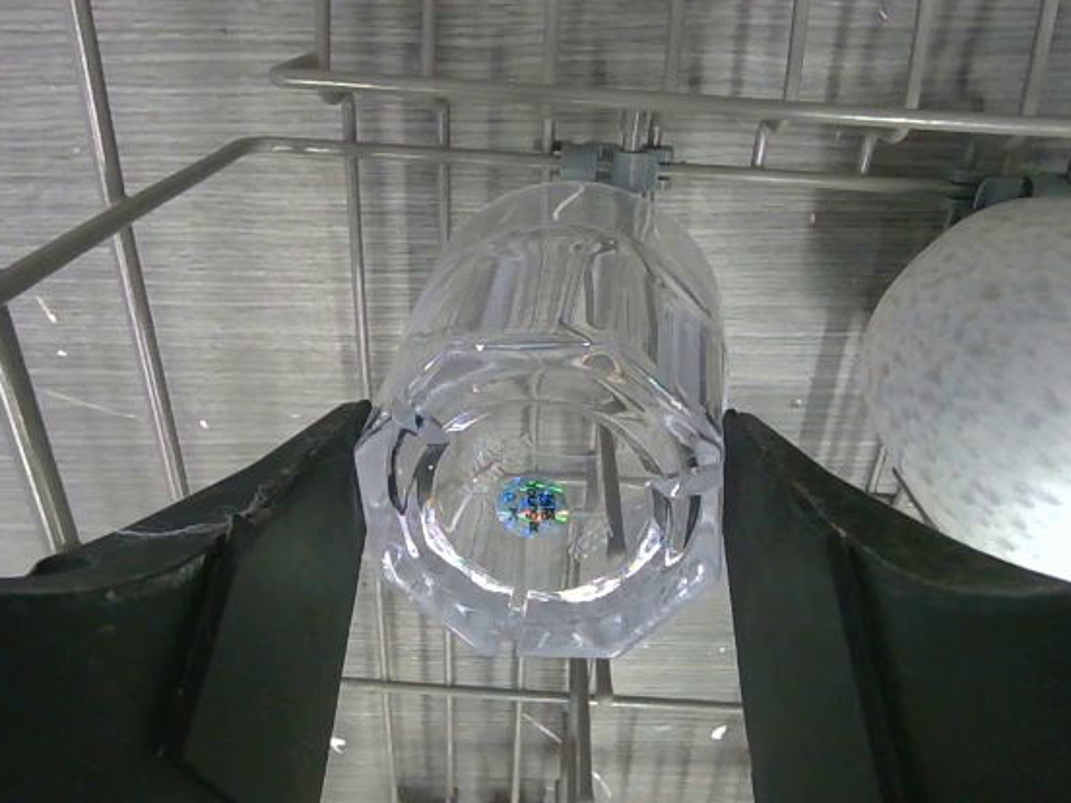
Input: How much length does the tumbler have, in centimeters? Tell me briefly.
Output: 10.2 cm or so.
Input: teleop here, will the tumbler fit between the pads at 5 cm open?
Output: Nope
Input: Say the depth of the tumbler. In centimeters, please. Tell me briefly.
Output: 13.3 cm from the camera.
